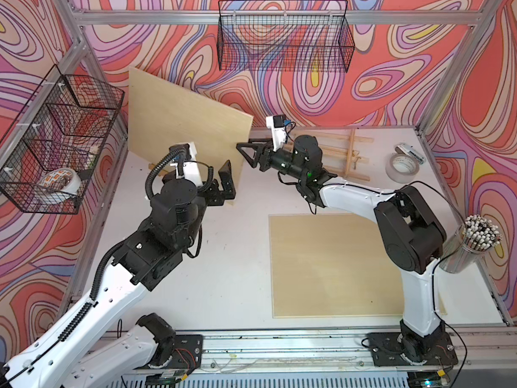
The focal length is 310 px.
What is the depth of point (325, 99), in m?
1.174
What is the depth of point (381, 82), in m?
1.118
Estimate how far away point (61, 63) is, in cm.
86.7
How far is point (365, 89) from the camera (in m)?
1.141
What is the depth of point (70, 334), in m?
0.415
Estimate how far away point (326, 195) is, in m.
0.701
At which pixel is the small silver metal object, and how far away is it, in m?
(404, 148), 1.128 m
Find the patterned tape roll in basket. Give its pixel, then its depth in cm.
(68, 180), 72.7 cm
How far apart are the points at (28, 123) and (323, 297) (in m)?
0.842
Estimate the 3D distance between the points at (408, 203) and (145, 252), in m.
0.471
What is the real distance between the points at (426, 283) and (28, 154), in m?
0.876
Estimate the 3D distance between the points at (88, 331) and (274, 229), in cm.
59.3
